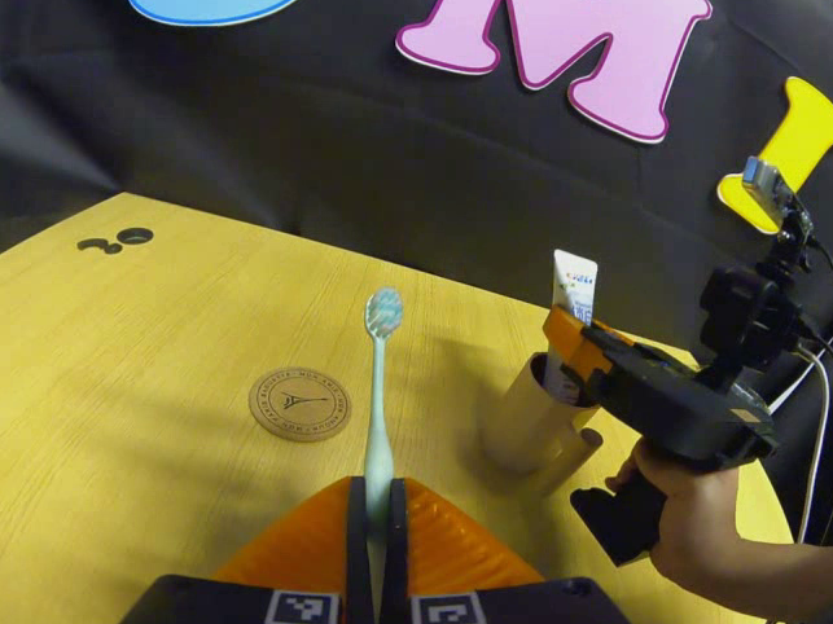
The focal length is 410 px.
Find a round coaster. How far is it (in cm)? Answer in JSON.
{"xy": [301, 404], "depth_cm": 34.5}
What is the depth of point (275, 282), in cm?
50.4
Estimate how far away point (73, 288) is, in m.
0.376
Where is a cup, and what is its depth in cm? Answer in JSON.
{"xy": [518, 426], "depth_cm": 31.8}
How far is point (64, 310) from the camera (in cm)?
34.4
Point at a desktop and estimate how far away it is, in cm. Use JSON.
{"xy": [73, 386], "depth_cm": 27.6}
